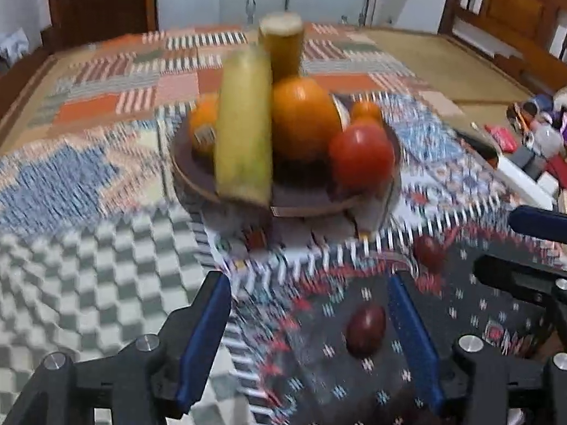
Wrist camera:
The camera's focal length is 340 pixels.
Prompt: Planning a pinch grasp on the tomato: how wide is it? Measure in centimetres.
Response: Around 4.4 centimetres across.

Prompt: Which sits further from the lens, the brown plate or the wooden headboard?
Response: The wooden headboard is the farther one.

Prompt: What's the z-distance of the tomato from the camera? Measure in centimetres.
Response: Close to 21.2 centimetres.

